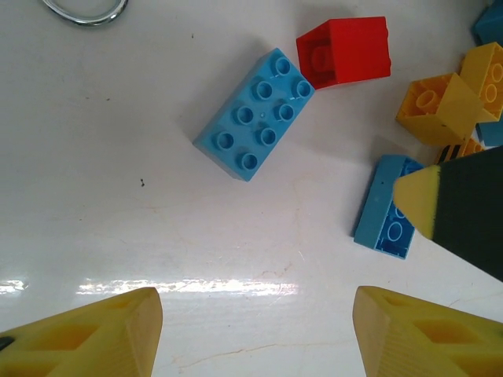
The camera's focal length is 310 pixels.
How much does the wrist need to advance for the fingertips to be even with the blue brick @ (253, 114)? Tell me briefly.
About 8.2cm along the axis.

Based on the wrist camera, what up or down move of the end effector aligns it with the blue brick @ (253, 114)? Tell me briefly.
Nudge it 3.9cm up.

